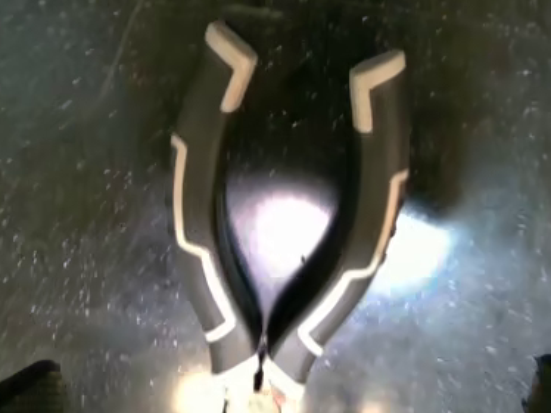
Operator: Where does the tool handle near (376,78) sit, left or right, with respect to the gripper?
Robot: Right.
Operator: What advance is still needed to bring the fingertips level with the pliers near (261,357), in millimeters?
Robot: 35 millimeters.
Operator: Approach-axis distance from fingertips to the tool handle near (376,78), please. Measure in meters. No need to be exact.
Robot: 0.04 meters.
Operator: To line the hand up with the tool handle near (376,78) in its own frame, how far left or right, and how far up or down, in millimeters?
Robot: 17 millimeters right; 55 millimeters up.
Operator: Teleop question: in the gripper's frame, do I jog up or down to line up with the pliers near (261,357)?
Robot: Down.
